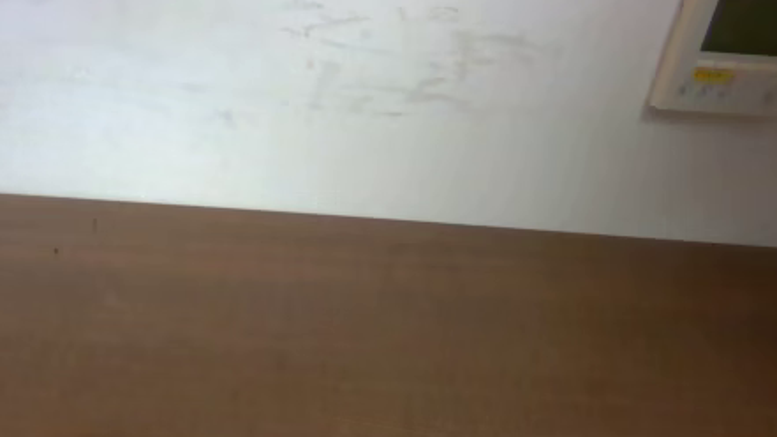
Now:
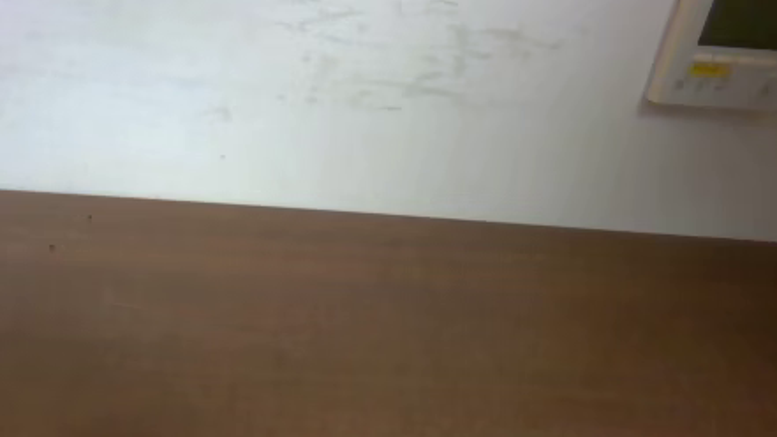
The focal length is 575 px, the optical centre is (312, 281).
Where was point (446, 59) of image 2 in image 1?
[449, 64]
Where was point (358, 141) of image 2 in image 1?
[361, 147]
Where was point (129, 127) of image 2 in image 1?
[133, 132]
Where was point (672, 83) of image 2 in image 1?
[675, 89]
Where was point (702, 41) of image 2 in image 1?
[704, 47]
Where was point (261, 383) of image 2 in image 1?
[264, 387]
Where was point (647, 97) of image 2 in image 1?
[650, 103]
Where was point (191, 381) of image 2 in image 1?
[194, 385]
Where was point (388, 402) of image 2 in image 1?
[391, 407]
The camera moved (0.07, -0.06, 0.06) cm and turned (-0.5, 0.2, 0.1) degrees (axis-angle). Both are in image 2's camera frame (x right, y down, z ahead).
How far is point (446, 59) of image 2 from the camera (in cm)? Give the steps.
Same point in image 1: (449, 64)
Lens distortion: small
With the camera's turn undone = (449, 64) rotated by (0.5, -0.2, -0.1) degrees = (447, 58)
Shift in x = 447 - 446 = 1 px, too small to triangulate
Depth by eye ≈ 54.8 cm
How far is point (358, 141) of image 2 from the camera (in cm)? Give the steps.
Same point in image 1: (361, 147)
Lens distortion: small
With the camera's turn undone = (361, 147) rotated by (0.5, -0.2, -0.1) degrees = (359, 142)
Shift in x = 359 - 358 = 1 px, too small to triangulate
Depth by eye ≈ 58.9 cm
